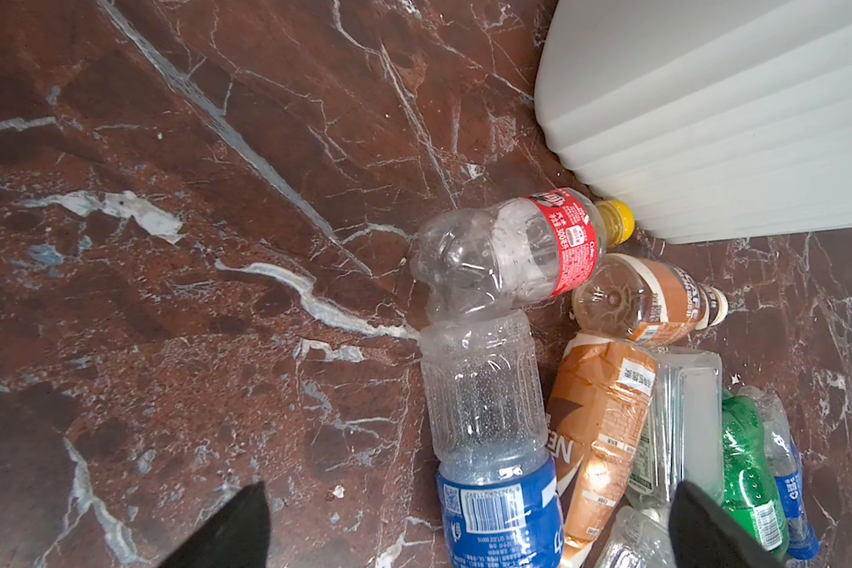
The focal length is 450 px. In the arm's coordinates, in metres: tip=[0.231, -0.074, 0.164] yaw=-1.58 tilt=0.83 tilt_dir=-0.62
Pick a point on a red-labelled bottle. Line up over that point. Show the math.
Red-labelled bottle: pixel (522, 254)
Going straight down, the gripper lands at: (298, 419)
Gap right in the image ≈ 0.098 m
Gap up in the image ≈ 0.078 m
Image right, in the arm's axes = (cos(yaw), sin(yaw)) = (cos(-1.58), sin(-1.58)) = (-0.009, -1.000)
Image up, in the arm's axes = (-sin(yaw), cos(yaw)) = (1.000, -0.009)
Move = gap right · image right + gap up · image up = 0.098 · (-0.009, -1.000) + 0.078 · (1.000, -0.009) = (0.077, -0.099) m
New position = tip + move = (0.231, -0.074) + (0.077, -0.099) = (0.308, -0.173) m
Length of the move = √(0.077² + (-0.099)²) = 0.125 m
Lined up before moving (within 0.02 m)? 0.125 ≥ 0.02, so no
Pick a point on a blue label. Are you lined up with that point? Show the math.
Blue label: pixel (503, 528)
Going straight down, the gripper lands at: (298, 419)
Gap right in the image ≈ 0.083 m
Gap up in the image ≈ -0.046 m
Image right, in the arm's axes = (cos(yaw), sin(yaw)) = (cos(-1.58), sin(-1.58)) = (-0.009, -1.000)
Image up, in the arm's axes = (-sin(yaw), cos(yaw)) = (1.000, -0.009)
Move = gap right · image right + gap up · image up = 0.083 · (-0.009, -1.000) + (-0.046) · (1.000, -0.009) = (-0.047, -0.083) m
New position = tip + move = (0.231, -0.074) + (-0.047, -0.083) = (0.184, -0.157) m
Length of the move = √((-0.047)² + (-0.083)²) = 0.095 m
Lined up (within 0.02 m)? 0.095 ≥ 0.02, so no
